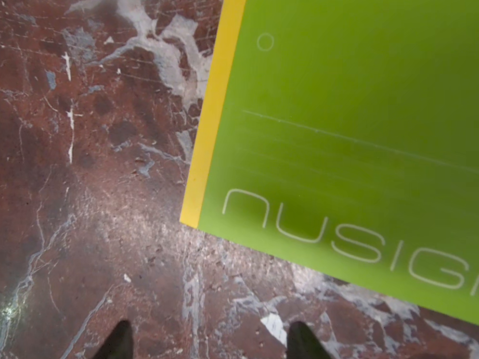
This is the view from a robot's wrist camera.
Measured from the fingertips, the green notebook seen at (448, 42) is 124 millimeters away.
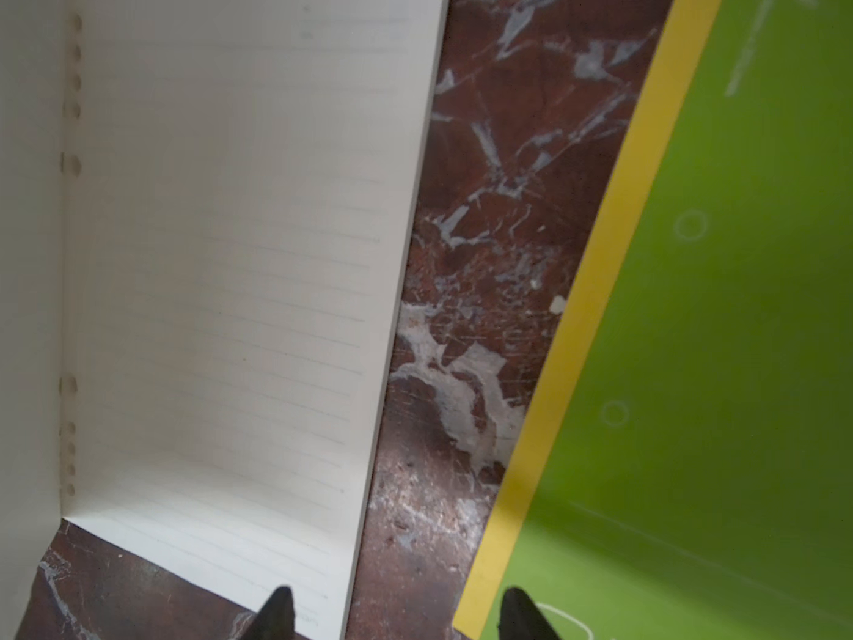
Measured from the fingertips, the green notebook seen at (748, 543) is 92 millimeters away.
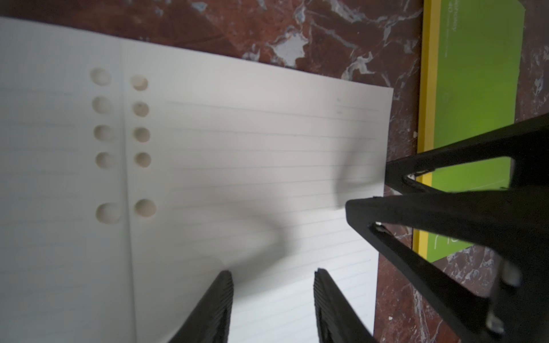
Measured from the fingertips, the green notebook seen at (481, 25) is 249 millimeters away.
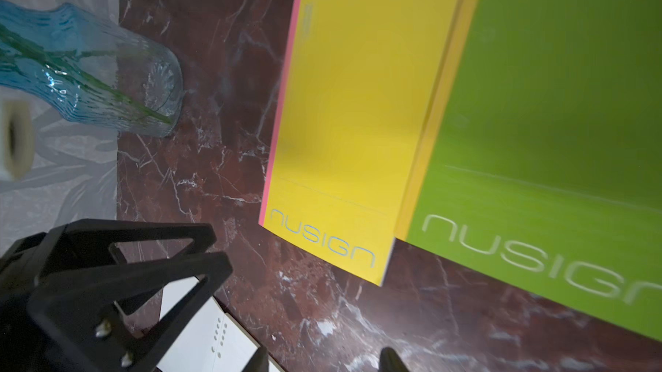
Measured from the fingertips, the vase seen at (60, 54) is 393 millimeters away.
